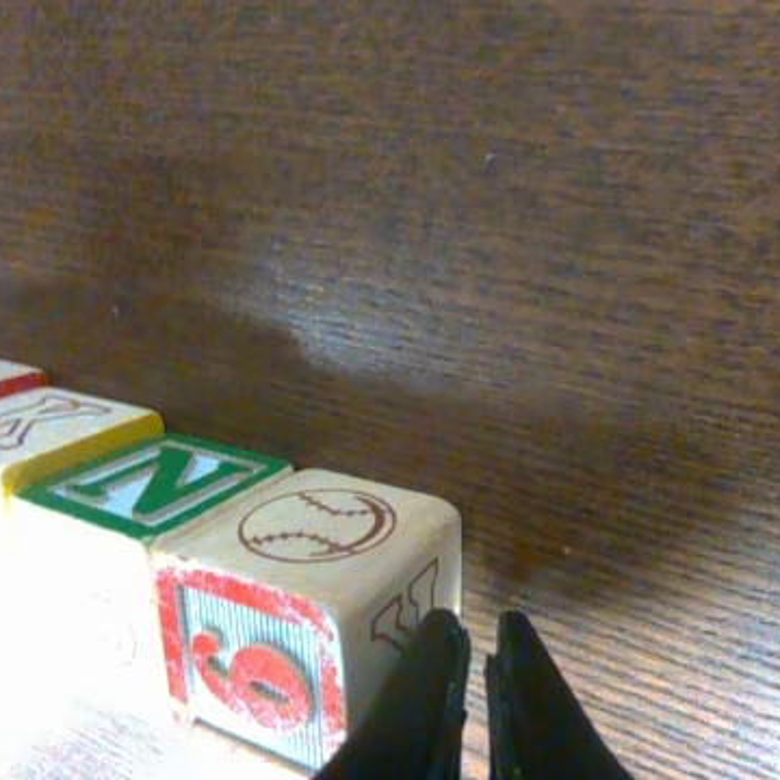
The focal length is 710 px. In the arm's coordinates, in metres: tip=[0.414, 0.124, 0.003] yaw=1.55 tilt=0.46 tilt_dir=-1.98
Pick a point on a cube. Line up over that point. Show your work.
Cube: pixel (302, 581)
Going straight down, the gripper lands at: (501, 606)
Error right in the image ≈ -0.013 m
Error up in the image ≈ 0.016 m
Image right, in the arm's axes = (cos(yaw), sin(yaw)) = (cos(1.55), sin(1.55)) = (0.021, 1.000)
Image up, in the arm's axes = (-sin(yaw), cos(yaw)) = (-1.000, 0.021)
Move = error right × image right + error up × image up = -0.013 × (0.021, 1.000) + 0.016 × (-1.000, 0.021) = (-0.016, -0.013) m
New position = tip + move = (0.414, 0.124) + (-0.016, -0.013) = (0.398, 0.111) m
Length of the move = √((-0.016)² + (-0.013)²) = 0.021 m
Lined up already (within 0.02 m)? 0.021 ≥ 0.02, so no
